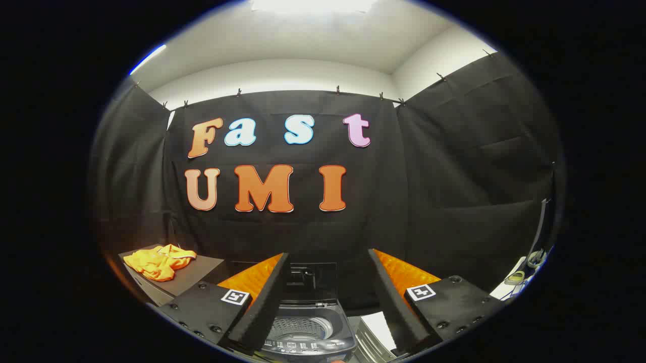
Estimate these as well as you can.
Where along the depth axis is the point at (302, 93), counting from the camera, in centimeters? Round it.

106 centimeters or so.

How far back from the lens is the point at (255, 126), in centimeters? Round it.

I'd estimate 98 centimeters.

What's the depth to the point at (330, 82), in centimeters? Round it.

Around 124 centimeters.

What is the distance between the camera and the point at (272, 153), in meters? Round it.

0.98 meters from the camera.

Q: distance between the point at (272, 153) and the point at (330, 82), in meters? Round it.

Estimated: 0.98 meters.

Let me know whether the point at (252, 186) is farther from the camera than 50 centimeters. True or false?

True

